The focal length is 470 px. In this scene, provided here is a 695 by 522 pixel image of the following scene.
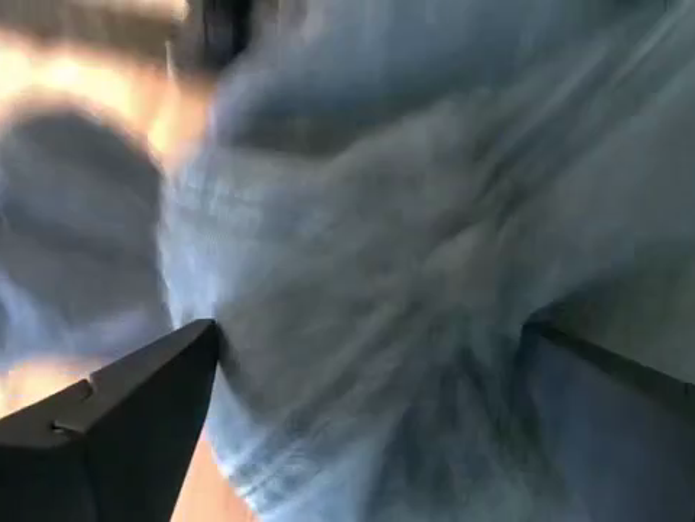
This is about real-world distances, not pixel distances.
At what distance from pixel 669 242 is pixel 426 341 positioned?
5.5cm

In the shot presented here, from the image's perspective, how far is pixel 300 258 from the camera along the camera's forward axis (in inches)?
4.05

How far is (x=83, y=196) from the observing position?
262mm

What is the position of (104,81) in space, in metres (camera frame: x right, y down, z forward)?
(-0.267, -0.197, 0.507)

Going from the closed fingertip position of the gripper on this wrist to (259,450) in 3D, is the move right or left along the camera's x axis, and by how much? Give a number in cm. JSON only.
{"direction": "left", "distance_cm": 2.8}

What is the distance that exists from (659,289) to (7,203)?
289 mm

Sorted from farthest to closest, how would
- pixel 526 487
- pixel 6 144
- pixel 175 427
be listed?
1. pixel 6 144
2. pixel 526 487
3. pixel 175 427

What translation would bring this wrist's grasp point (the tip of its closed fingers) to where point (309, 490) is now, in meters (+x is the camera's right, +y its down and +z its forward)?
(-0.017, 0.034, 0.000)

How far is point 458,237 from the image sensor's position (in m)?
0.099

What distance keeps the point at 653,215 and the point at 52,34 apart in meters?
0.631

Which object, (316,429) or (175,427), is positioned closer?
(175,427)

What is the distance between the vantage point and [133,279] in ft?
0.930

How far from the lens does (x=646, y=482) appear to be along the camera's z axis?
71mm

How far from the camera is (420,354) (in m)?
0.102

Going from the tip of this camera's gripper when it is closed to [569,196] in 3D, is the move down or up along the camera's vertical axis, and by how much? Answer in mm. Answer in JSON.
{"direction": "up", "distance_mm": 33}

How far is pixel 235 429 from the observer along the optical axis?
0.111 m

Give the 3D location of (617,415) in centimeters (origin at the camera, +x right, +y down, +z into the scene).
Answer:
(4.4, 2.5, 7.6)

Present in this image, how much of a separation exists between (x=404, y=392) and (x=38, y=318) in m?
0.232

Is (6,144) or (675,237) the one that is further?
(6,144)

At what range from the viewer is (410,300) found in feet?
0.330

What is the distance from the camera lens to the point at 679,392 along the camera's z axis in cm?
7.3

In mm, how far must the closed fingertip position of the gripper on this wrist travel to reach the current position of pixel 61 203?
229

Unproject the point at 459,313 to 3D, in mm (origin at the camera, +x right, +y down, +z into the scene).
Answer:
(24, 11, 101)

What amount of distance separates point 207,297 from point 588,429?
0.083 m

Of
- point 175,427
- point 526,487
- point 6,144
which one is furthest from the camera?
point 6,144

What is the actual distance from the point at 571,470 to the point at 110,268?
26.3 cm

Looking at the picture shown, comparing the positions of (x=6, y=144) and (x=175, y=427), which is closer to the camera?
(x=175, y=427)
